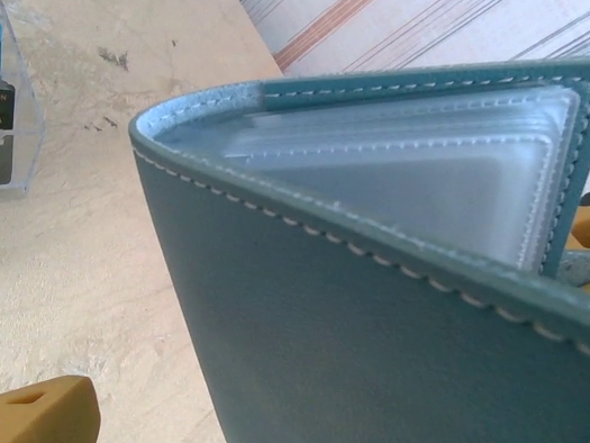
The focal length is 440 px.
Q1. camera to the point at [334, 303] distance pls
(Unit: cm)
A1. It's 6.2 cm away.

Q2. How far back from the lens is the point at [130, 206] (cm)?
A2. It's roughly 32.3 cm from the lens.

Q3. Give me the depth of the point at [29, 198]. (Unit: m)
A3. Maybe 0.263 m.

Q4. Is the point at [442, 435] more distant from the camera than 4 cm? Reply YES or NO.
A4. YES

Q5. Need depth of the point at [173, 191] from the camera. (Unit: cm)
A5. Looks like 6.8 cm.

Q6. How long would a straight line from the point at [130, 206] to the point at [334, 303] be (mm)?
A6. Around 292 mm.

